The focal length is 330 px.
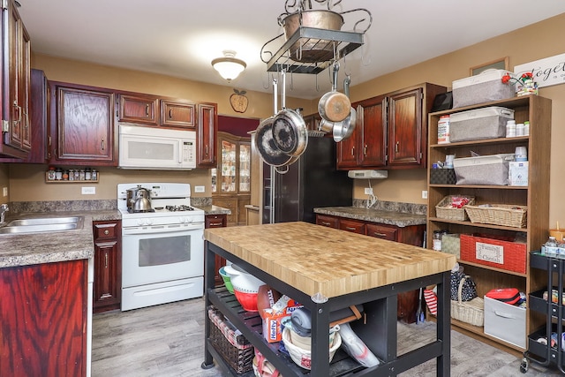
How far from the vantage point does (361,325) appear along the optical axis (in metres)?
1.51

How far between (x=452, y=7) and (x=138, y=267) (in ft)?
11.5

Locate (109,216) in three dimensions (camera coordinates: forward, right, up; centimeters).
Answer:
(311, -165, -27)

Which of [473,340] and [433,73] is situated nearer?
[473,340]

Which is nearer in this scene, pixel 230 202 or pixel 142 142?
pixel 142 142

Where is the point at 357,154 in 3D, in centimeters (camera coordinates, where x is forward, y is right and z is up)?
(379, 88, 40)

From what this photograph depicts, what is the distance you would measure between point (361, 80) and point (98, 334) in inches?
156

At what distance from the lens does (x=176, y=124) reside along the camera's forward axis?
3.72m

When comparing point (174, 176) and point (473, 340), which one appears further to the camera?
point (174, 176)

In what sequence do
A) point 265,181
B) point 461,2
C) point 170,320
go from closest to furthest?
point 461,2
point 170,320
point 265,181

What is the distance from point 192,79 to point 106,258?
7.83ft

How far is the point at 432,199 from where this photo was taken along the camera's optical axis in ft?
10.0

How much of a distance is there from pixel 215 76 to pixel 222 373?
3.26 metres

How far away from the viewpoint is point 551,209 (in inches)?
99.3

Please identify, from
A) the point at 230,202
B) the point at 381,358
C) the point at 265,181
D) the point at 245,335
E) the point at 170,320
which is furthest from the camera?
the point at 230,202

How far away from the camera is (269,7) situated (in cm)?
243

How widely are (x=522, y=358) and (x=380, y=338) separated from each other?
1.79m

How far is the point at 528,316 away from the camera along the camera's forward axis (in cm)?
232

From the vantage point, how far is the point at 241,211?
696cm

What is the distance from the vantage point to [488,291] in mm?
2867

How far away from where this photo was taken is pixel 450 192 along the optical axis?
3.18 metres

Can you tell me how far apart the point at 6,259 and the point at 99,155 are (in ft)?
7.02

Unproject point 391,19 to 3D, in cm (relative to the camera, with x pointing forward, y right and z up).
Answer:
(259, 87, 134)
